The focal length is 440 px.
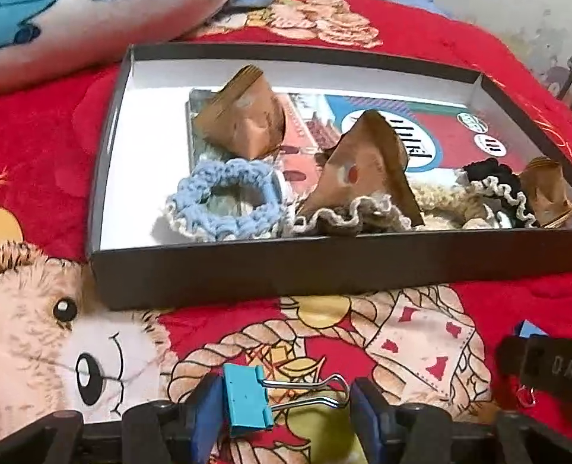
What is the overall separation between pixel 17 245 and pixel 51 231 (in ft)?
0.068

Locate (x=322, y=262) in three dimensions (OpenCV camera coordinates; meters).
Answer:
(0.016, 0.013, 0.192)

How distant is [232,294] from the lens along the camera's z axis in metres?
0.196

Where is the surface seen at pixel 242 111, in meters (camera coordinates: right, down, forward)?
(-0.025, -0.070, 0.248)

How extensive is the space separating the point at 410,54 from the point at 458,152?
0.703 ft

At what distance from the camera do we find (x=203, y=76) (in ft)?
1.084

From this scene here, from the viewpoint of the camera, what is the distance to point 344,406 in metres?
0.169

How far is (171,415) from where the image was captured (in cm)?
9.8

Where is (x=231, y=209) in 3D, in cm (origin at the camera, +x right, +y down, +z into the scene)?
(-3.0, -1.2, 23.8)

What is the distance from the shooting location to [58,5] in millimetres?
293

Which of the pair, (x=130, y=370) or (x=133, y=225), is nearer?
(x=130, y=370)

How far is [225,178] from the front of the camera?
23.8 cm

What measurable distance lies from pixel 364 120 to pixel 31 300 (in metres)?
0.178

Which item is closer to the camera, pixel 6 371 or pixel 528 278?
pixel 6 371

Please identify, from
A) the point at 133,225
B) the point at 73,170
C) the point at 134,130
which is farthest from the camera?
the point at 134,130

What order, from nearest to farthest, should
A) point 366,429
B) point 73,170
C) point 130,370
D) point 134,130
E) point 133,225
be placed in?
point 366,429
point 130,370
point 133,225
point 73,170
point 134,130

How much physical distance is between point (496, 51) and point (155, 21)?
20.35 inches

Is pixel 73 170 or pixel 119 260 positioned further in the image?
pixel 73 170

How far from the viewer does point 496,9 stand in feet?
3.700

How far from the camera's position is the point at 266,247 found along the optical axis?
17.8 cm

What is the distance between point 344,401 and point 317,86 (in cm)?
26.5

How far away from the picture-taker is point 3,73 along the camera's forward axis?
299 millimetres

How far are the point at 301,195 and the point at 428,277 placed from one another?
0.086 metres
